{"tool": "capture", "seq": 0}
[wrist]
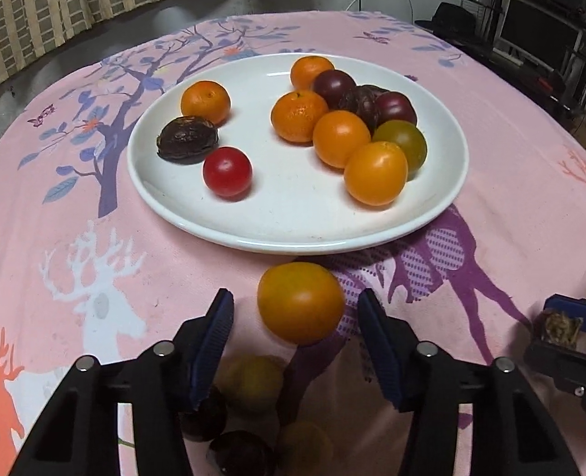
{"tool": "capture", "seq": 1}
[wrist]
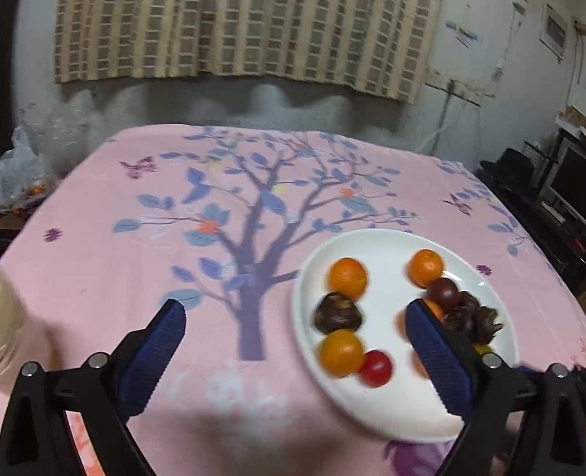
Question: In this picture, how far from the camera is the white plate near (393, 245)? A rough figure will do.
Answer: Roughly 33cm.

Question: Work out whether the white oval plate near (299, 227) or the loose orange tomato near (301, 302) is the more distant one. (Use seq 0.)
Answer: The white oval plate.

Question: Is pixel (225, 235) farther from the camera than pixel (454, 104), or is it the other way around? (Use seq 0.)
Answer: Pixel (454, 104).

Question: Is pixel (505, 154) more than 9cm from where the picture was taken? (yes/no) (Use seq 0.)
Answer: Yes.

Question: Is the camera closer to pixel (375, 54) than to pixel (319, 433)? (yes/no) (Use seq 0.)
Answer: No.

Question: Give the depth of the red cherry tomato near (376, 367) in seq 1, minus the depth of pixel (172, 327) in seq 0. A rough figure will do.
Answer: 6cm.

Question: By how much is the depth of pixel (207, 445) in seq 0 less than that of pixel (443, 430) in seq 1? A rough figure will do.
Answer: 6cm.

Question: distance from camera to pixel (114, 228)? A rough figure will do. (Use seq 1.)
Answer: Roughly 30cm.

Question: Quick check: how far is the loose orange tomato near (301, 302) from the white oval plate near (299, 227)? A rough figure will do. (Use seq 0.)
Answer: Roughly 6cm.

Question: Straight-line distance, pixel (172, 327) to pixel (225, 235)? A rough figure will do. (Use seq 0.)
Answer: Roughly 6cm.

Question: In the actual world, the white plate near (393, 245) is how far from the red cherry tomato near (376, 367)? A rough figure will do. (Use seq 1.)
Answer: Roughly 18cm.

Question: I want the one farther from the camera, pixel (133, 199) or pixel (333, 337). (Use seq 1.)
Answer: Pixel (133, 199).

